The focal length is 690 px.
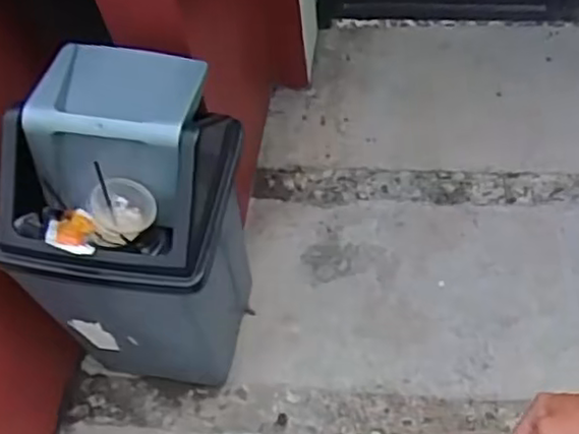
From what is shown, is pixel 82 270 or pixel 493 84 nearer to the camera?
pixel 82 270

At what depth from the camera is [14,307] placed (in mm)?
1418

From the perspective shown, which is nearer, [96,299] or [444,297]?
[96,299]

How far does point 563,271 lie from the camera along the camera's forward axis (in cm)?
143.1

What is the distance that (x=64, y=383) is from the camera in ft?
4.691

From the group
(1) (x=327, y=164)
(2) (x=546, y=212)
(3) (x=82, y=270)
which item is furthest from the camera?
(1) (x=327, y=164)

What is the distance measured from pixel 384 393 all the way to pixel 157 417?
455 mm

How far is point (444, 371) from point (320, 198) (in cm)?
51.0

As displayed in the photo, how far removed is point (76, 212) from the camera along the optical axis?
3.490 ft

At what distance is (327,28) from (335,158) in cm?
45.0

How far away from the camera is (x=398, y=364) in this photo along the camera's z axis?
54.37 inches

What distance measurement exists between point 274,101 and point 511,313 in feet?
2.684

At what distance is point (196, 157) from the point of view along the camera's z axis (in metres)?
0.976

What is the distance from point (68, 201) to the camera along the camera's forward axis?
1.061 meters

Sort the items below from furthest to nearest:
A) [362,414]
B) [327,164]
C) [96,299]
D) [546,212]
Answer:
[327,164] → [546,212] → [362,414] → [96,299]

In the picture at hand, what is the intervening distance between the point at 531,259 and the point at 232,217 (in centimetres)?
64.9

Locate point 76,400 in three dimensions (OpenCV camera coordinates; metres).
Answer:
(-0.435, 0.377, 1.418)

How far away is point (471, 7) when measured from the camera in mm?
1815

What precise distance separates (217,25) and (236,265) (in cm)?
56.1

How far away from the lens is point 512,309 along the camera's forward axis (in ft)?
4.622

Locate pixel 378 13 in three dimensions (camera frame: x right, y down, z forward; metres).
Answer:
(0.243, -0.557, 1.881)

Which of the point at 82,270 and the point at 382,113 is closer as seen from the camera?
the point at 82,270

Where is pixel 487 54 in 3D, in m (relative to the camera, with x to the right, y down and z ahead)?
(0.517, -0.424, 1.777)
